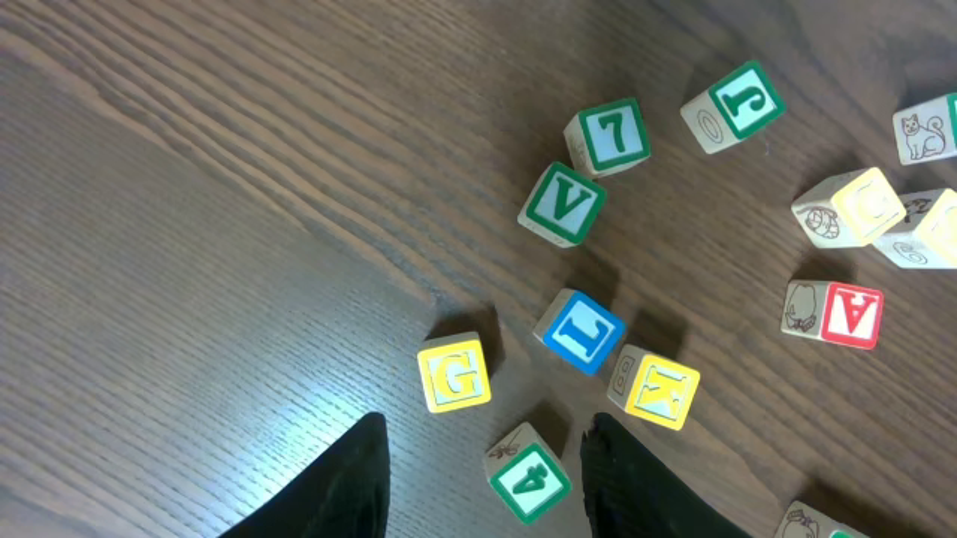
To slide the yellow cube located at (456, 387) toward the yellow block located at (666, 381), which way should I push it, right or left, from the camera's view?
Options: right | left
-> right
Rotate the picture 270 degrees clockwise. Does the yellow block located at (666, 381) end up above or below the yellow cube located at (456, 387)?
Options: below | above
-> above
